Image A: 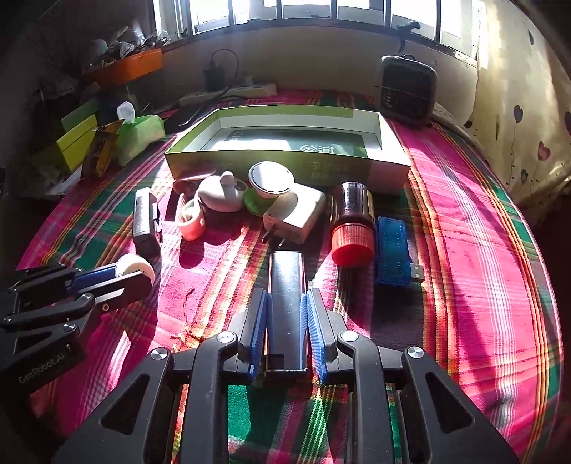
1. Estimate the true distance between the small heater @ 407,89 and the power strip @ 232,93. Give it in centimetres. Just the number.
38.3
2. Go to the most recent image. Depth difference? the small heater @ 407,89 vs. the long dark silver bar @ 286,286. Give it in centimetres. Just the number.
16.3
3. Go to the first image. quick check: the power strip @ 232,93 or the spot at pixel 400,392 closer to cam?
spot at pixel 400,392
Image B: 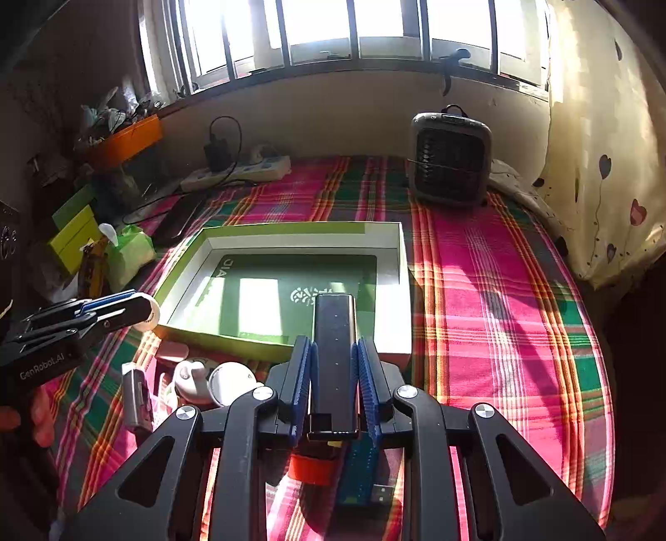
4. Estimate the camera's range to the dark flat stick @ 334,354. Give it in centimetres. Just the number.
10.7
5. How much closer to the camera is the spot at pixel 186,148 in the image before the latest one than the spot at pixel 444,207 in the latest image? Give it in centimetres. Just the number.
10.6
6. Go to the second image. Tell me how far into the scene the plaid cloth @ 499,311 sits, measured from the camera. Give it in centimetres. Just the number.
20.5
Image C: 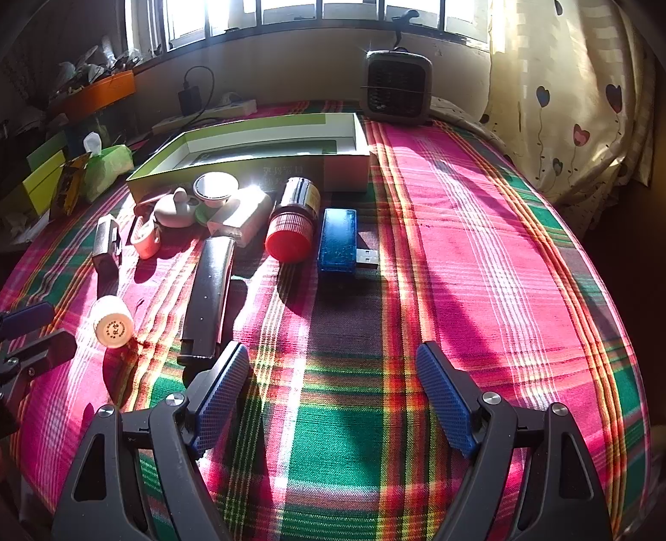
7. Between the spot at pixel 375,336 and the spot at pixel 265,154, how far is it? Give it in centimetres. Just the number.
25.1
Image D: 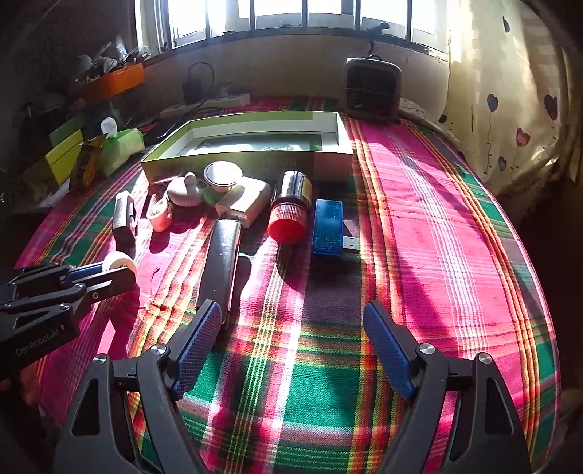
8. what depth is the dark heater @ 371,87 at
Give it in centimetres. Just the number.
32.2
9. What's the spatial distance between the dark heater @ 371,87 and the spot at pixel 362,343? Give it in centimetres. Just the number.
42.2
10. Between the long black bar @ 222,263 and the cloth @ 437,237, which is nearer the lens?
long black bar
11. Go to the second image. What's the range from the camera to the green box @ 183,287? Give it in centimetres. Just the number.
25.9
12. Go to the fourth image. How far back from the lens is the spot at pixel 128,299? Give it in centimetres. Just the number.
13.5
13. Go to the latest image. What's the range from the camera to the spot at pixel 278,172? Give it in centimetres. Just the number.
21.4
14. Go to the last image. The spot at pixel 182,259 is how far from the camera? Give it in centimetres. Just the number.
16.0
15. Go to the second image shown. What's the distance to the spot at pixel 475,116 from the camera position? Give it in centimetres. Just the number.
36.4
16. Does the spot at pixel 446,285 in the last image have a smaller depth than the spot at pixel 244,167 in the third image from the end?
Yes.
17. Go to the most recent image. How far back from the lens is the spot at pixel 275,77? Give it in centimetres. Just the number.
48.2
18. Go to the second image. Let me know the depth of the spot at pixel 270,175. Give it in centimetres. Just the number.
44.3
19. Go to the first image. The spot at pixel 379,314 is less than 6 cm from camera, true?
No.
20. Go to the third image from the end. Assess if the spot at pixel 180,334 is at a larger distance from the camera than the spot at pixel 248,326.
No.
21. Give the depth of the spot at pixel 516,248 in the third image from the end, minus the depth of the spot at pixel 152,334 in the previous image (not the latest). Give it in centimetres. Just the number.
13.8
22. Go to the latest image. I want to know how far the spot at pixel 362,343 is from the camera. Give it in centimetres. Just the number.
11.6
